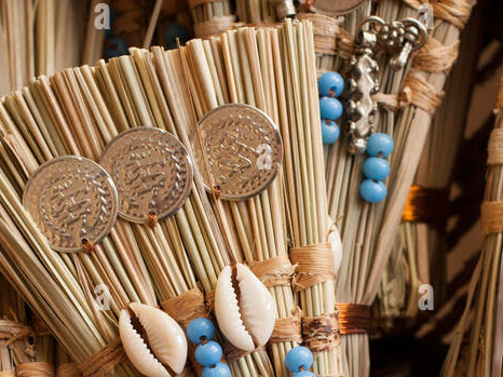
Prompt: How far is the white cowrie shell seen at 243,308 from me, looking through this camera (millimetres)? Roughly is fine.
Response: 441

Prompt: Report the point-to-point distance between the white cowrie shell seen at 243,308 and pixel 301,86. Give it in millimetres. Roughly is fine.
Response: 50

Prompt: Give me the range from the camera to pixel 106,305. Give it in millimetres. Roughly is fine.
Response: 447

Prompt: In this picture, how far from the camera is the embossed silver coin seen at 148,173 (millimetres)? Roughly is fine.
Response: 445

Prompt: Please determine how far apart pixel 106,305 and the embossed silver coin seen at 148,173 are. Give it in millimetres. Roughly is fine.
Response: 29

